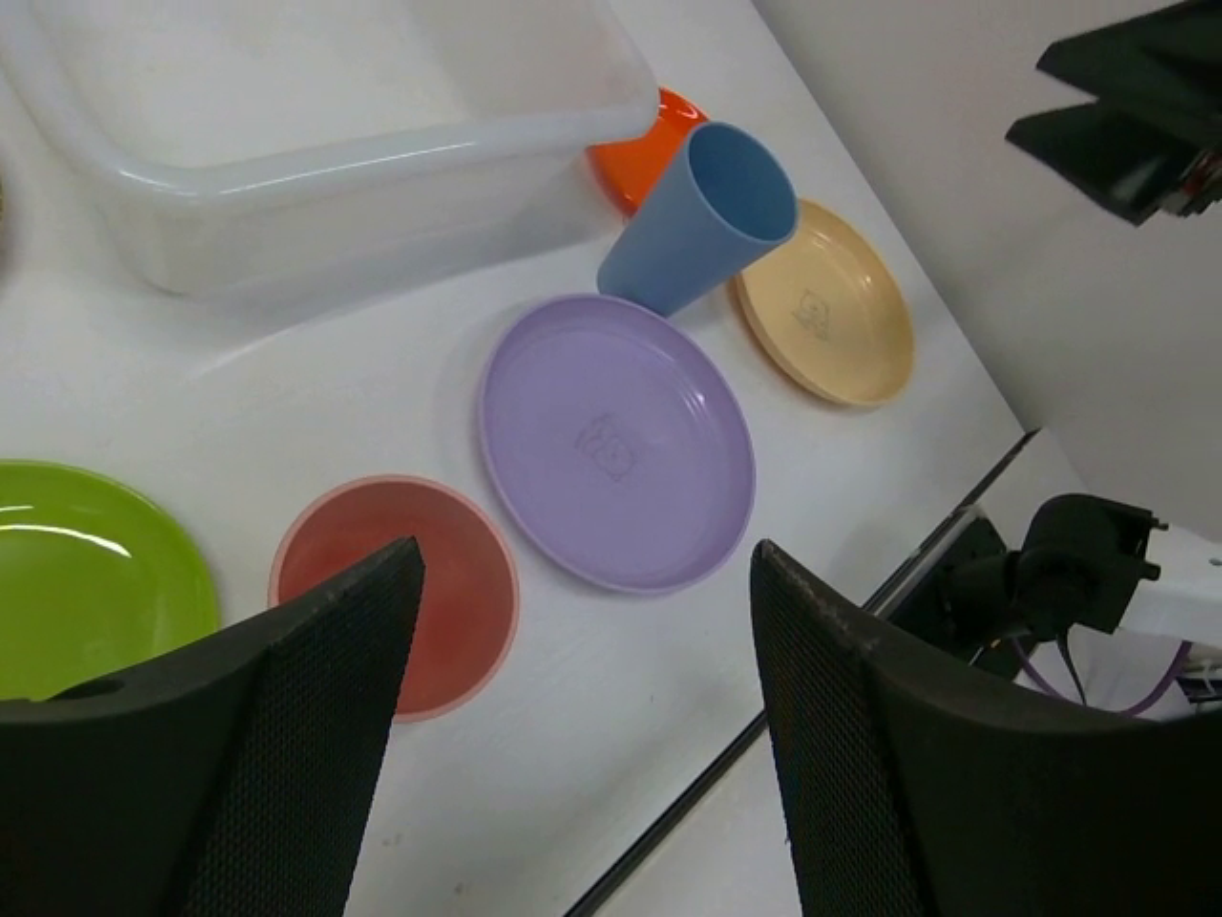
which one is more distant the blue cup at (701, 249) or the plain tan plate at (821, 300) Of the blue cup at (701, 249) and the plain tan plate at (821, 300), the more remote from the camera is the plain tan plate.
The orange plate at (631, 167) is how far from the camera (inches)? From the lens, the orange plate at (631, 167) is about 22.9 in away.
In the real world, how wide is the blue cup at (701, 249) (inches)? The real-world width of the blue cup at (701, 249) is close to 3.0 in.
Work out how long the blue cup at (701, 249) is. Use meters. The physical length of the blue cup at (701, 249) comes to roughly 0.124 m.
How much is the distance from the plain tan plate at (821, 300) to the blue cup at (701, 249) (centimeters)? The vector from the plain tan plate at (821, 300) to the blue cup at (701, 249) has a length of 24.0 cm.
